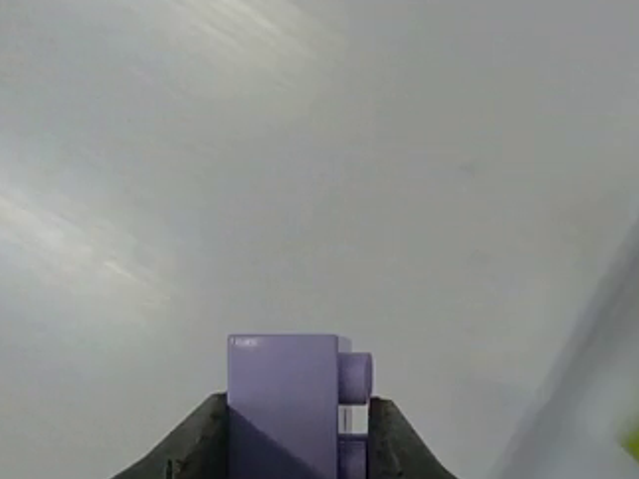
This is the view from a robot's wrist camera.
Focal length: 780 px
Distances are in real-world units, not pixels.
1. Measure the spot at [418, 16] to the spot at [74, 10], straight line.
about 13.9 cm
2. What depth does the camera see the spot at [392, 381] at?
about 32.3 cm
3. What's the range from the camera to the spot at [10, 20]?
about 33.0 cm
